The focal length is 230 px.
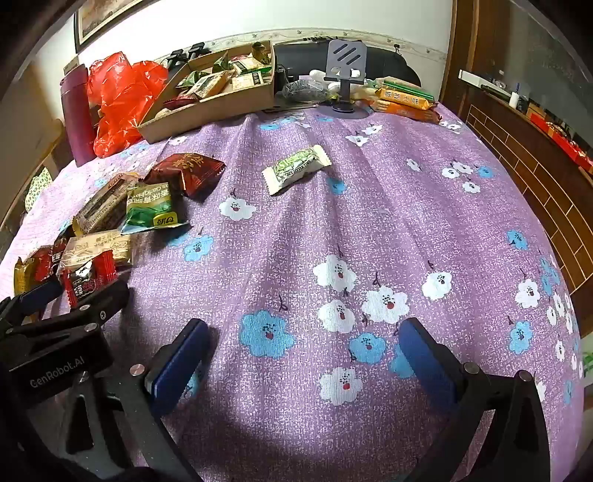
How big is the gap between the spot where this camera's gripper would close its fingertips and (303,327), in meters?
0.021

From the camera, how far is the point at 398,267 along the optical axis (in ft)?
0.427

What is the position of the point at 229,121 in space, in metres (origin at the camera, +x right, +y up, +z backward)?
(-0.096, 0.177, -0.253)

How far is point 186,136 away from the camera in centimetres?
25.0

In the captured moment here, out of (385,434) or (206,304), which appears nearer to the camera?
(385,434)

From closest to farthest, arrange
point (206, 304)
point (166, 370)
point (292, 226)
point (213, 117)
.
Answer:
1. point (166, 370)
2. point (206, 304)
3. point (292, 226)
4. point (213, 117)

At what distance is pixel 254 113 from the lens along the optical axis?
0.835ft

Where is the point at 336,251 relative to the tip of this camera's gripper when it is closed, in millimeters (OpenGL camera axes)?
(19, 38, -6)

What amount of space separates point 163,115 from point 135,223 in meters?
0.194

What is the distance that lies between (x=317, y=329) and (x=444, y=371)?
6.4 cm

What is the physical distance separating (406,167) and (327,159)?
3.22 inches

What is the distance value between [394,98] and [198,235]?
331mm

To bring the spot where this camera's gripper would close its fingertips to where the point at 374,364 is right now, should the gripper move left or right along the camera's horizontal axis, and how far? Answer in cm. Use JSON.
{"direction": "right", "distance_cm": 3.4}

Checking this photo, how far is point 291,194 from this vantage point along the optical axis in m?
0.167

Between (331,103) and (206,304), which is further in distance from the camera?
(331,103)

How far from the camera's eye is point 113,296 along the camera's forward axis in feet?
0.327

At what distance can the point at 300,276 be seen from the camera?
0.412 ft

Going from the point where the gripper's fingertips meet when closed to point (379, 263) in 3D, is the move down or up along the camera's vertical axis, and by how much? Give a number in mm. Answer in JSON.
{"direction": "up", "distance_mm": 31}

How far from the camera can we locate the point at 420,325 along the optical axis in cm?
9.2

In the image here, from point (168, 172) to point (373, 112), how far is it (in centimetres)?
29.5

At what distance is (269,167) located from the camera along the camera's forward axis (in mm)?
187

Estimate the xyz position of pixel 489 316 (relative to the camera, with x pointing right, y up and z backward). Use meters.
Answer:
(0.115, -0.038, -0.101)

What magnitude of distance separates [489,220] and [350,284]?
0.142 metres

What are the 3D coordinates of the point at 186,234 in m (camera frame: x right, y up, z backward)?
(-0.084, 0.015, -0.151)

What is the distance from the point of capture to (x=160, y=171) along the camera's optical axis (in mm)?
159

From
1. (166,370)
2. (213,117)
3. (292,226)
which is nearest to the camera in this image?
(166,370)

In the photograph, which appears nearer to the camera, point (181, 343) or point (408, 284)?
point (181, 343)
